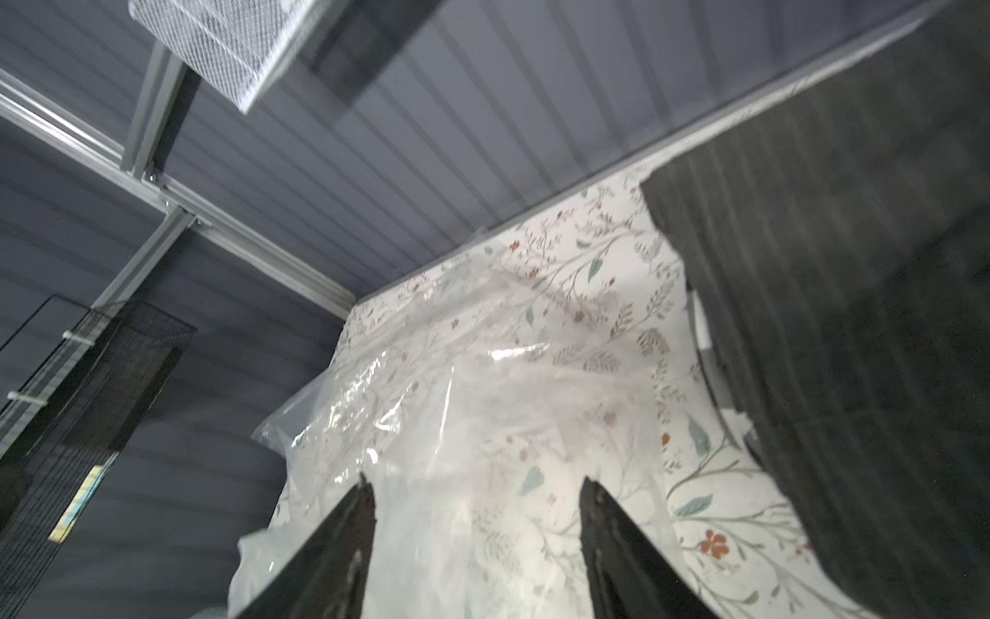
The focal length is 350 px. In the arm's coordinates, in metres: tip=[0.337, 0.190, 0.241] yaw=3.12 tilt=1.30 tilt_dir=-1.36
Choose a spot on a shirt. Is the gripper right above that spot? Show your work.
Shirt: at (857, 269)
Going straight down, the gripper lands at: (708, 590)
Error right in the picture ≈ 0.127 m
Error up in the picture ≈ 0.086 m
Picture right, in the arm's axes = (cos(yaw), sin(yaw)) = (cos(3.12), sin(3.12)) = (-1.000, 0.022)
Picture up, in the arm's axes = (-sin(yaw), cos(yaw)) = (-0.022, -1.000)
Move = error right × picture right + error up × picture up = 0.127 × (-1.000, 0.022) + 0.086 × (-0.022, -1.000) = (-0.129, -0.083) m
New position = tip + move = (0.337, 0.190) + (-0.129, -0.083) = (0.208, 0.107) m
Length of the move = √((-0.129)² + (-0.083)²) = 0.153 m
Lined up (within 0.02 m)? 0.153 ≥ 0.02, so no
